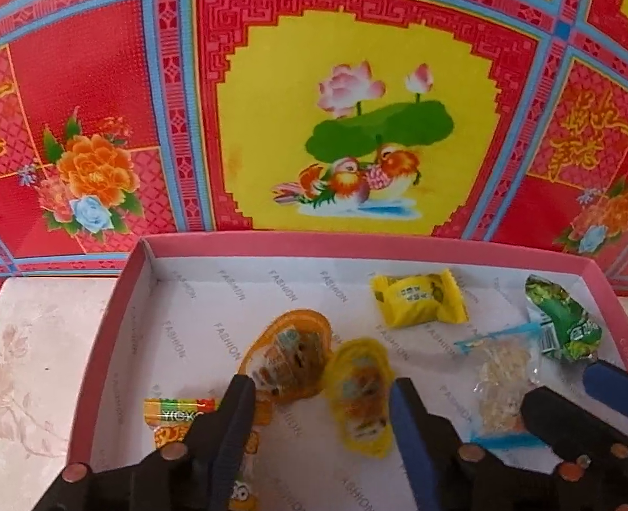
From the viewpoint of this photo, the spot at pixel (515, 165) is 14.1 cm away.
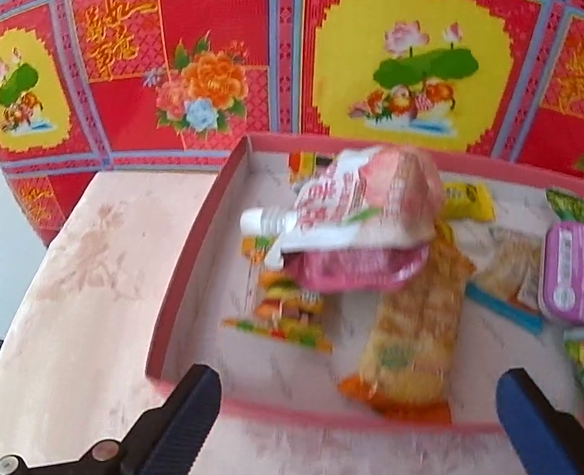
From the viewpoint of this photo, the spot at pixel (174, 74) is 22.1 cm away.
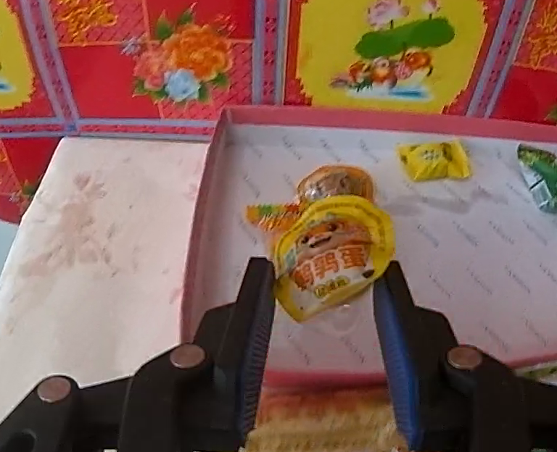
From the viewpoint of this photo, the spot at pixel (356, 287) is 11.3 cm away.
